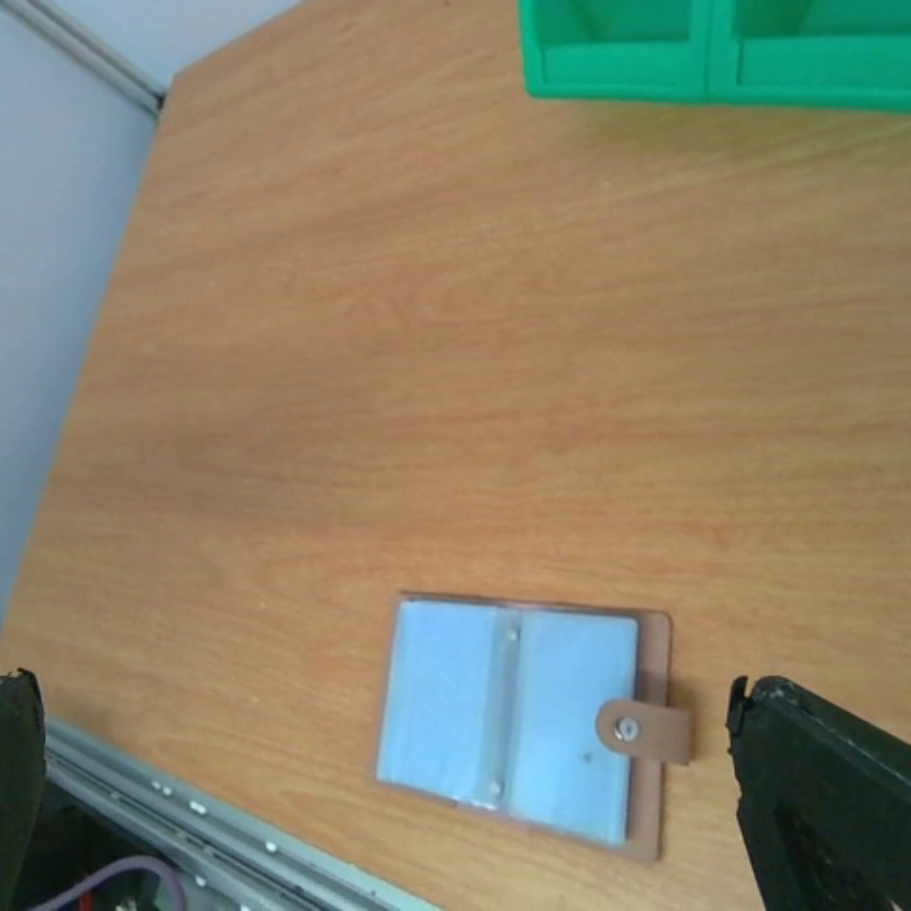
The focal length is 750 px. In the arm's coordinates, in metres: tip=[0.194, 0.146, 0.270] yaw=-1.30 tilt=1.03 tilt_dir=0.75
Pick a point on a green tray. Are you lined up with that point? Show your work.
Green tray: at (889, 55)
Spot straight below the gripper: (809, 755)
Error right in the image ≈ 0.094 m
Error up in the image ≈ 0.267 m
Image right, in the arm's axes = (cos(yaw), sin(yaw)) = (cos(-1.30), sin(-1.30)) = (0.267, -0.964)
Image up, in the arm's axes = (-sin(yaw), cos(yaw)) = (0.964, 0.267)
Move = error right · image right + error up · image up = 0.094 · (0.267, -0.964) + 0.267 · (0.964, 0.267) = (0.282, -0.019) m
Target = tip + move = (0.194, 0.146) + (0.282, -0.019) = (0.476, 0.127) m
Length of the move = √(0.282² + (-0.019)²) = 0.283 m
Lined up (within 0.02 m)? 0.283 ≥ 0.02, so no
